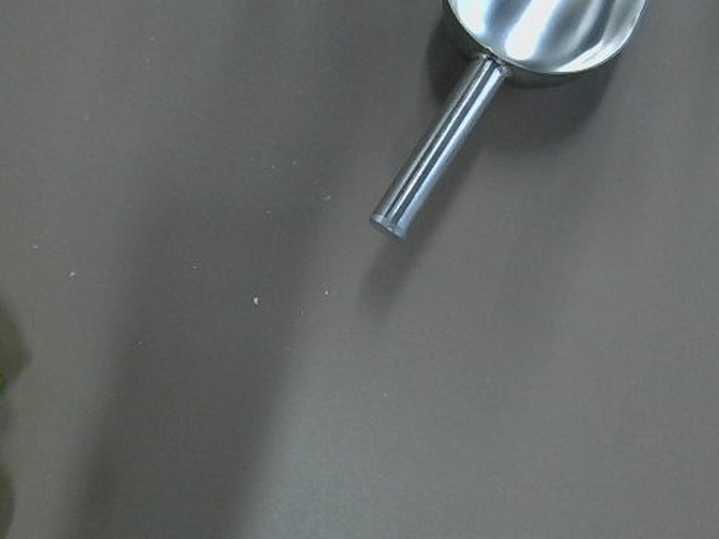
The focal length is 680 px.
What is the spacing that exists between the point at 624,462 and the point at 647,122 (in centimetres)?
17.8

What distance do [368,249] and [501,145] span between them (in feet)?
0.292

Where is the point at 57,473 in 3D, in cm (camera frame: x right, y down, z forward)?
(-15.8, 10.7, 36.1)

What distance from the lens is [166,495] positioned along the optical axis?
35.9 cm

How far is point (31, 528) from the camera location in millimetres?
361

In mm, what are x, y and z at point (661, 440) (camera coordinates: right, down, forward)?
(156, 88, 352)

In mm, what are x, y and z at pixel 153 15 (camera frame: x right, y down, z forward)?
(-110, -136, 358)

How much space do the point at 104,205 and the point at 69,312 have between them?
0.059 meters

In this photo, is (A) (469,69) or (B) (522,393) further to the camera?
(B) (522,393)

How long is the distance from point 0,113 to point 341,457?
0.257 m

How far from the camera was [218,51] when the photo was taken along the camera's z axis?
1.173 feet

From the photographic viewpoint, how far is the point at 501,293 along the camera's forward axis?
13.94 inches

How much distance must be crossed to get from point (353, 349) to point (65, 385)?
0.153 metres

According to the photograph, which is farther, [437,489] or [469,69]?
[437,489]

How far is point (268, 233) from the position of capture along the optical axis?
0.357 metres

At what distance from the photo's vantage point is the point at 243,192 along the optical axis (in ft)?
1.173

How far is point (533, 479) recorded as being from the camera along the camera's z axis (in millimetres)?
354

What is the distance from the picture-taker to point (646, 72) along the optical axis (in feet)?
1.152

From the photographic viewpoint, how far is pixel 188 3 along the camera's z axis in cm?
35.8

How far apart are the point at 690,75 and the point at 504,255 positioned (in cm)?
13.7
